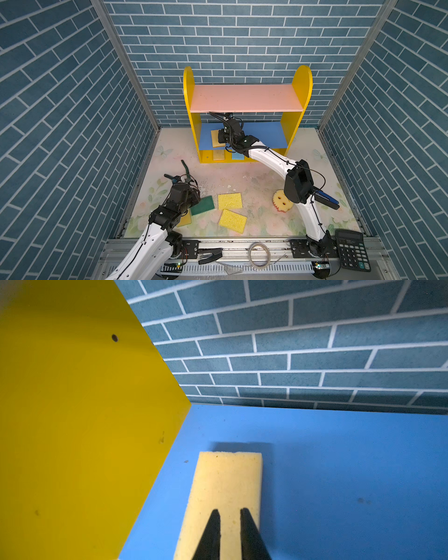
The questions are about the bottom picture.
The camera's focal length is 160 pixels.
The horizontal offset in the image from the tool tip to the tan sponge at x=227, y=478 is 0.002 metres to the right.
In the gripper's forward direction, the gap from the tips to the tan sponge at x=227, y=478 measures 0.056 metres.
